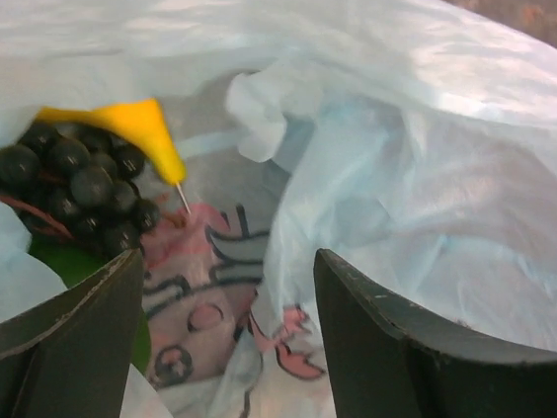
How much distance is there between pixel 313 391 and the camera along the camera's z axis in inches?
10.67

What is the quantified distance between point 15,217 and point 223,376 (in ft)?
0.477

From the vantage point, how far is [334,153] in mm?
195

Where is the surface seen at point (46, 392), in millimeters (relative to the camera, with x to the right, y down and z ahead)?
(-38, 30, 67)

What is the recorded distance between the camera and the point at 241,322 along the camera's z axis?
253mm

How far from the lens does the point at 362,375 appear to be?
0.096 meters

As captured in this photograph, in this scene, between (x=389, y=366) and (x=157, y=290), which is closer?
(x=389, y=366)

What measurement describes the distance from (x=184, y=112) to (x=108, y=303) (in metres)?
0.164

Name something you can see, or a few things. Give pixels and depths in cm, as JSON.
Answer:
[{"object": "green fruit", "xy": [67, 260], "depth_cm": 18.4}]

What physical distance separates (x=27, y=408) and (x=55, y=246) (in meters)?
0.143

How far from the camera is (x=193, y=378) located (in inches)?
9.49

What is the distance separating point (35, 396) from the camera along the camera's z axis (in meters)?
0.063

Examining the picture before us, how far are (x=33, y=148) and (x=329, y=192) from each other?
0.445ft

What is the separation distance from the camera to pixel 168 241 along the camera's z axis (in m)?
0.238

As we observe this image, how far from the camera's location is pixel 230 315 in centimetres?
25.0

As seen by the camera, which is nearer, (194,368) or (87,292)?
(87,292)

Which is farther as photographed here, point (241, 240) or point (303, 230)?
point (241, 240)

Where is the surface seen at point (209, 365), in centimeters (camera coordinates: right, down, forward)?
(-4.0, 9.0, 24.5)
